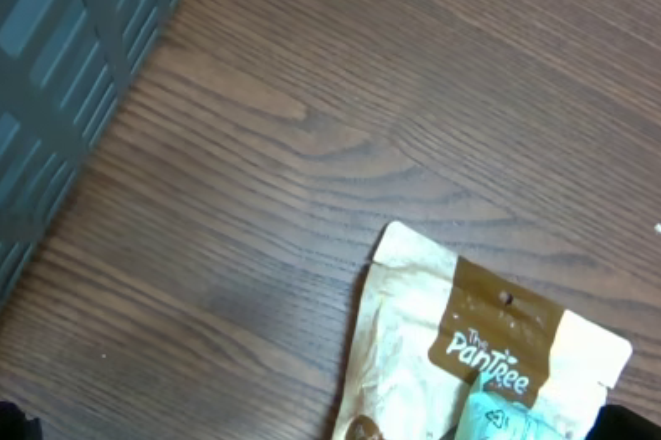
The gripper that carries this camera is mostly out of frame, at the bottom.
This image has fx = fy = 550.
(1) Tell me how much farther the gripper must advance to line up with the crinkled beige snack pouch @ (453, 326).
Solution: 0.163 metres
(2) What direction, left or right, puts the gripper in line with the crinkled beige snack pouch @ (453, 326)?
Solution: right
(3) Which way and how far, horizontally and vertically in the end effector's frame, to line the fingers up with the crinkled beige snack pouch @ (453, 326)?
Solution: right 0.082 metres; down 0.090 metres
